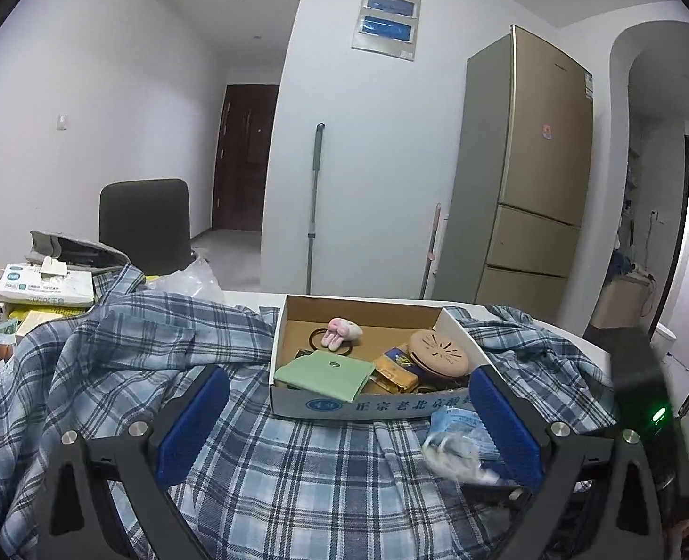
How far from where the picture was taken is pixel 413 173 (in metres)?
1.38

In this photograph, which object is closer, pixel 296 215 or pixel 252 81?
pixel 296 215

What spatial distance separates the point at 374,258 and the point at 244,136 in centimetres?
316.3

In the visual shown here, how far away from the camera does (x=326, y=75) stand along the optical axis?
117.4cm

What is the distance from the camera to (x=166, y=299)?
29.5 centimetres

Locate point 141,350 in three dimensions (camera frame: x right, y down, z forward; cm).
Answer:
(-21.6, 7.4, 24.6)

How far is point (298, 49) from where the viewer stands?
110.3cm

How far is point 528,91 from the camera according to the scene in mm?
792

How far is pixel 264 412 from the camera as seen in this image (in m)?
0.25

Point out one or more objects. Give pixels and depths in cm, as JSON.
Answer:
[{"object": "cardboard box", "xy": [364, 403], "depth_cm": 24.1}]

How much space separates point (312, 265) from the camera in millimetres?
1502

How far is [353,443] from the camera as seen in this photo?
226 millimetres

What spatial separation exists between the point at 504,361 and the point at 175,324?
0.43 metres

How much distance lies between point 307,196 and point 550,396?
1313 millimetres

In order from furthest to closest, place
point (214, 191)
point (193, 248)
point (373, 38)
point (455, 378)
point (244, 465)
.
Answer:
point (214, 191), point (193, 248), point (373, 38), point (455, 378), point (244, 465)

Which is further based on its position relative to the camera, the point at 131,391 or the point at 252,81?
the point at 252,81

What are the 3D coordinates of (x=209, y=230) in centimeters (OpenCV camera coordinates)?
(-197.0, -72.4, 384.9)

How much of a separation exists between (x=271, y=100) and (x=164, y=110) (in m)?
1.80
